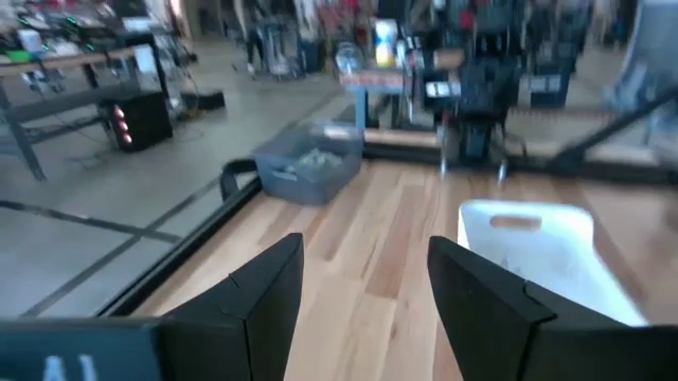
How much space is there between your fingertips and the bin near column 307, row 175, in mm? A rough figure will do. 443
